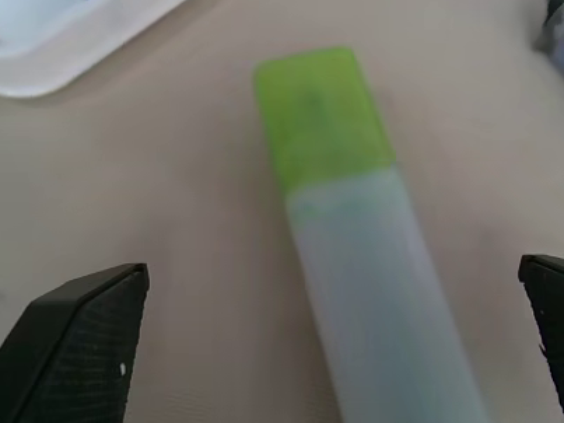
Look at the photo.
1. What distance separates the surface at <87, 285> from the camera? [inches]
3.3 inches.
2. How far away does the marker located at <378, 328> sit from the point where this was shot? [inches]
4.1 inches.
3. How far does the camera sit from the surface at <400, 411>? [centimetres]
9.7 centimetres.
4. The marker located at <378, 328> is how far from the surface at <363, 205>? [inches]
1.0 inches.
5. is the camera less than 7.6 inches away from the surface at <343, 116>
Yep.
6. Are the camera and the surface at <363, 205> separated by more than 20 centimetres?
Nope.
